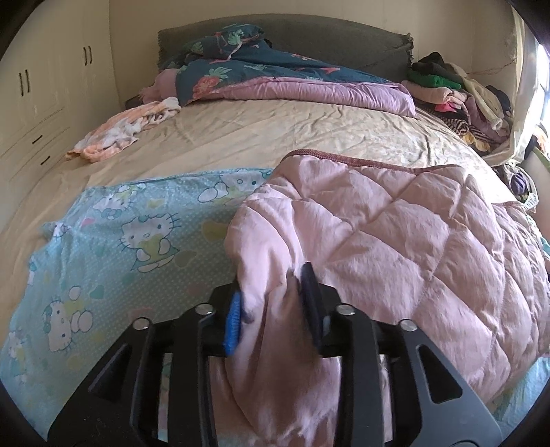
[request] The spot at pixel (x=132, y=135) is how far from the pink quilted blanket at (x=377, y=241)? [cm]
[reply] Around 78.5 centimeters, point to point.
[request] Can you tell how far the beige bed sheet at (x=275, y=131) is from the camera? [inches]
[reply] Depth: 20.8 inches.
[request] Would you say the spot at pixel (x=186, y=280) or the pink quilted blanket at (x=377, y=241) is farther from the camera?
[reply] The spot at pixel (x=186, y=280) is the farther one.
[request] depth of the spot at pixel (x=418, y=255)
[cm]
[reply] Maybe 14.6 centimeters.
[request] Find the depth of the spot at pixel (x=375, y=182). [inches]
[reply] The camera is 8.3 inches from the spot at pixel (x=375, y=182).
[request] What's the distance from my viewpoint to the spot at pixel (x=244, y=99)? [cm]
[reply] About 82.3 centimeters from the camera.
